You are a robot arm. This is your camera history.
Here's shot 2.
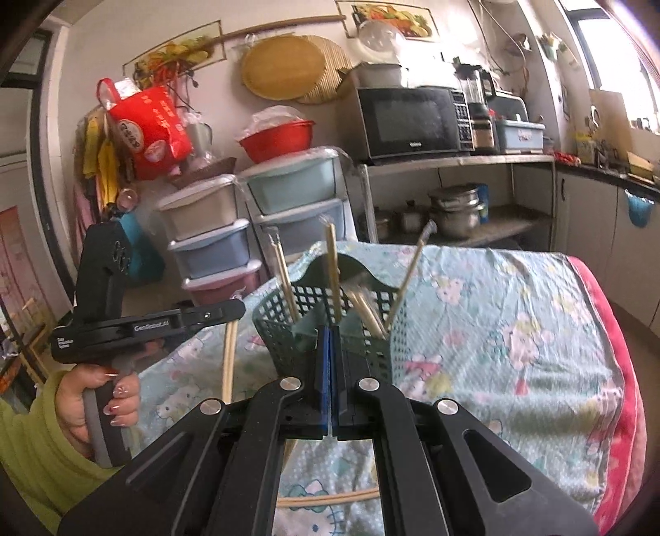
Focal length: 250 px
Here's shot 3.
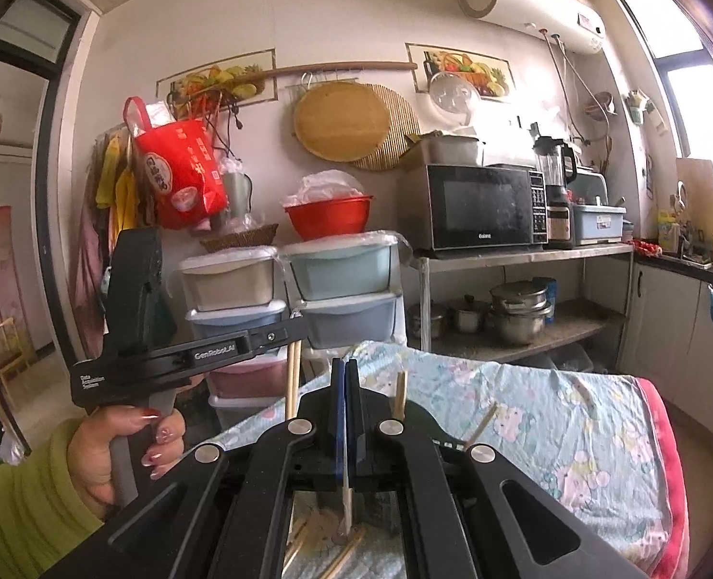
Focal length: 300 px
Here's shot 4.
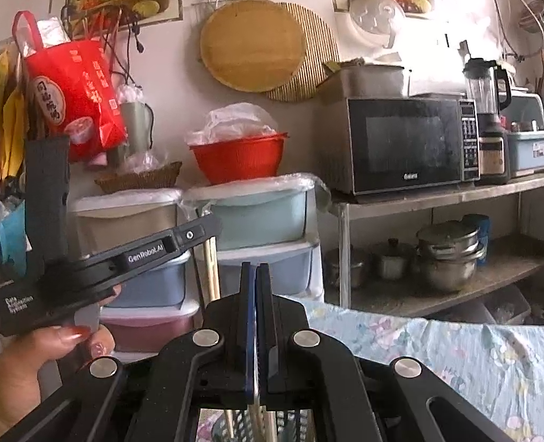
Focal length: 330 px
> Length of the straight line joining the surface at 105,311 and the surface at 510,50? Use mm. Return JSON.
{"value_mm": 2084}
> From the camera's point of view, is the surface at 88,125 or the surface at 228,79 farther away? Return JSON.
{"value": "surface at 228,79"}
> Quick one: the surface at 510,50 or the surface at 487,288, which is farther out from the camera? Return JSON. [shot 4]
{"value": "surface at 510,50"}
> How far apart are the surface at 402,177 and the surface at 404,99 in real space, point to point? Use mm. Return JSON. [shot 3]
{"value_mm": 384}
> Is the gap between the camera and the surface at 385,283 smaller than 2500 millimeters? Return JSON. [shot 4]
{"value": true}
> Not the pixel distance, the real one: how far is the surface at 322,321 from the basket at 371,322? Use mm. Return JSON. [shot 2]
{"value_mm": 127}
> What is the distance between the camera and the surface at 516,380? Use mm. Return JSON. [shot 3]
{"value_mm": 537}
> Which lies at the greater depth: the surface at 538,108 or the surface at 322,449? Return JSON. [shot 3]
{"value": "surface at 538,108"}
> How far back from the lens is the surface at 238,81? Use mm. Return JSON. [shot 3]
{"value_mm": 943}
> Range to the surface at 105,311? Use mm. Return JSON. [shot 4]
{"value_mm": 862}
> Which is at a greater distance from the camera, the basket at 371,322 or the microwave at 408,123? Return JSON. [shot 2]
{"value": "microwave"}
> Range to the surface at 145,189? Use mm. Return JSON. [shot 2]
{"value_mm": 936}
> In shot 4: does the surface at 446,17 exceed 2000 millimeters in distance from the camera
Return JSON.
{"value": false}
